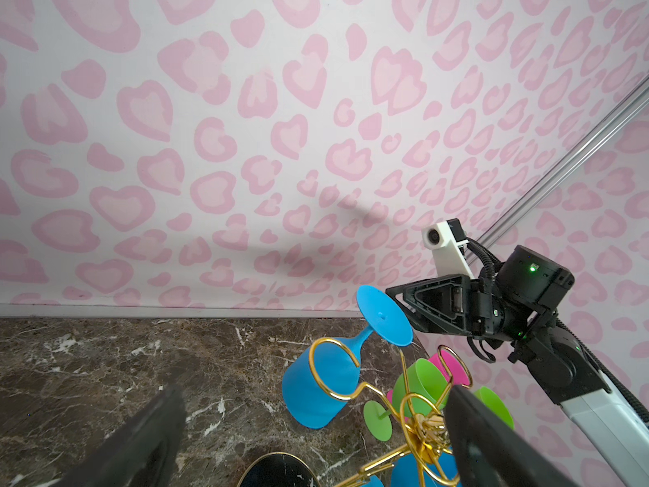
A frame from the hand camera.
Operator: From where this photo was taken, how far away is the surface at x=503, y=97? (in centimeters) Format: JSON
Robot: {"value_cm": 53.9}
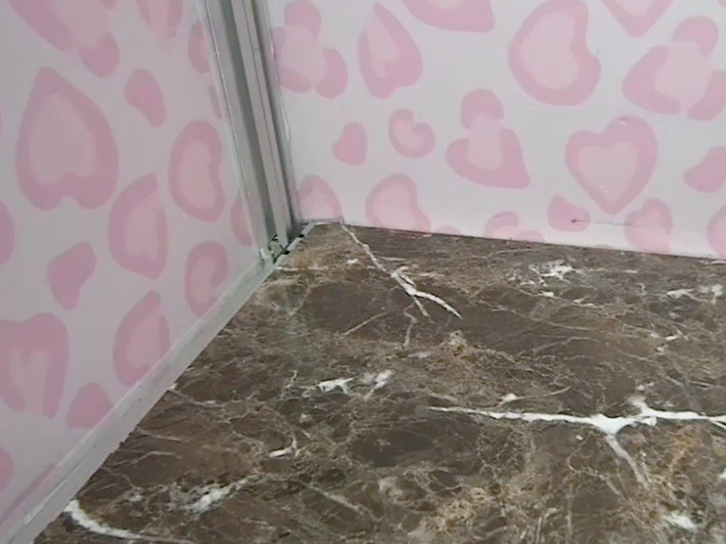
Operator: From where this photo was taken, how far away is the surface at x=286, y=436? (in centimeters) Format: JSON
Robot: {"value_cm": 34.7}
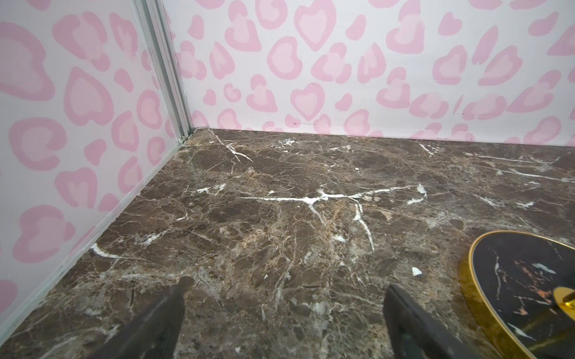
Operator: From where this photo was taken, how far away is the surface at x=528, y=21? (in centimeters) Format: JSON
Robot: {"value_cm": 35.6}
